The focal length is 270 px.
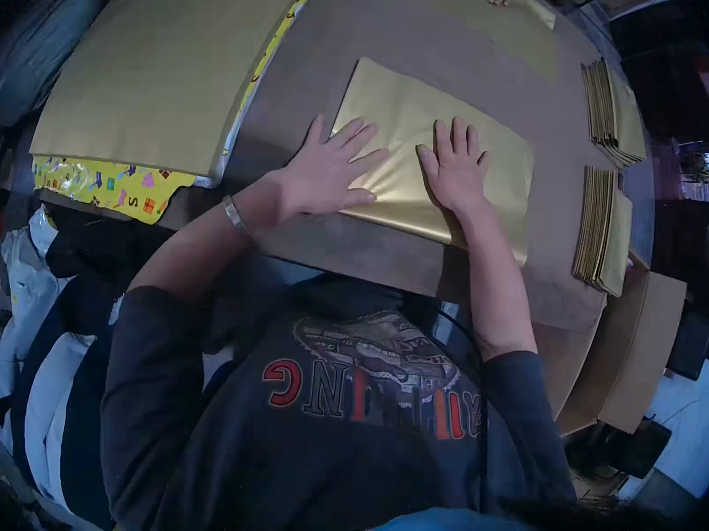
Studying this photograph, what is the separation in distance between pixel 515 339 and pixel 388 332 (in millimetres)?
160

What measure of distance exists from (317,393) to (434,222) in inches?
11.15

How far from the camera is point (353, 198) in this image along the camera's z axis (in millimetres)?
343

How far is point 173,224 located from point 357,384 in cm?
32.0

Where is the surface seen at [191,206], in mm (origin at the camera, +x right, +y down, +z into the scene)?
(-225, -81, 321)

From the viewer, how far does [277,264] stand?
0.428 m

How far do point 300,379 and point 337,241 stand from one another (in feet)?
0.734

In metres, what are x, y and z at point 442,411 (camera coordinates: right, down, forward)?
(0.069, 0.115, 0.184)

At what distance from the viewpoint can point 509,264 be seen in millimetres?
309

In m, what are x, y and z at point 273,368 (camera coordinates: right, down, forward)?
(-0.058, 0.074, 0.179)

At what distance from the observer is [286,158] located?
32.9 centimetres

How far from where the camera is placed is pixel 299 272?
1.420 feet

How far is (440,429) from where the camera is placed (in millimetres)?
172

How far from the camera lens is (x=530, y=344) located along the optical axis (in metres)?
0.278

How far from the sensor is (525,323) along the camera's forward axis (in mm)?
287

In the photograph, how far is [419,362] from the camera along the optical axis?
0.225 meters
